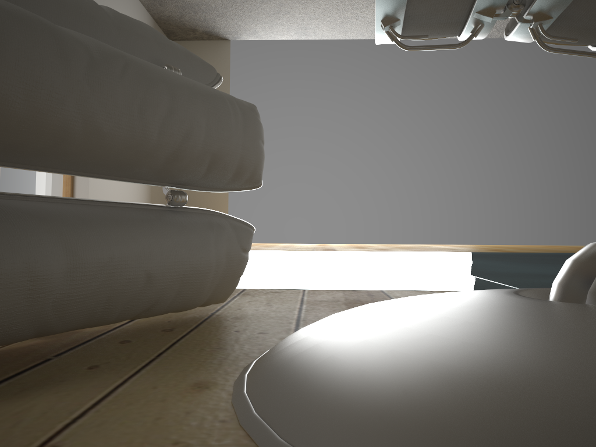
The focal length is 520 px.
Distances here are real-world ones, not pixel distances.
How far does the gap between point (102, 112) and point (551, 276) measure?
131 cm

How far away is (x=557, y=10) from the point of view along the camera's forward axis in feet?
1.72

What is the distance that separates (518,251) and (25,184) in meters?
3.44

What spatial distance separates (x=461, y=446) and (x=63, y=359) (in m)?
0.37

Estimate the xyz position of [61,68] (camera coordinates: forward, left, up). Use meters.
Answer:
(0.41, 0.19, 0.11)

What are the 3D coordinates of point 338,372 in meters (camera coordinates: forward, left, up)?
(0.30, -0.02, -0.09)

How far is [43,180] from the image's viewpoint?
367 centimetres

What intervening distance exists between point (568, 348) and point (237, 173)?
1.54 feet

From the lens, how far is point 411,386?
10.2 inches

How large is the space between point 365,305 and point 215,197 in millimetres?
5775

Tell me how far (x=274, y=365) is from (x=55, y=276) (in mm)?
210

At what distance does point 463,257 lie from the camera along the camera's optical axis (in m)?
2.58

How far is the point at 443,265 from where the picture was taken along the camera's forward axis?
74.3 inches

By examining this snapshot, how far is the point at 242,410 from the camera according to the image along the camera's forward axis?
32 centimetres

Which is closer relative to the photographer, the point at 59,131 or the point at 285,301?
the point at 59,131

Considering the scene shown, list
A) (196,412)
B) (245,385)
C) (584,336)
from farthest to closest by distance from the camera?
(245,385), (196,412), (584,336)

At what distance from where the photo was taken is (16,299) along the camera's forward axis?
41 centimetres

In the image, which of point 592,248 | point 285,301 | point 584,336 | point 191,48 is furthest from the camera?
point 191,48

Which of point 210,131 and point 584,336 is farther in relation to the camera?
point 210,131

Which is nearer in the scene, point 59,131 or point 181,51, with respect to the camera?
point 59,131

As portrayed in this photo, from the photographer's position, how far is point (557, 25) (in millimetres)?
573

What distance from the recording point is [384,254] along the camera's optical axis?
9.81 ft

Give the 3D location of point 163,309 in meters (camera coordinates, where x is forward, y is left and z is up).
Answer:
(0.59, 0.15, -0.12)
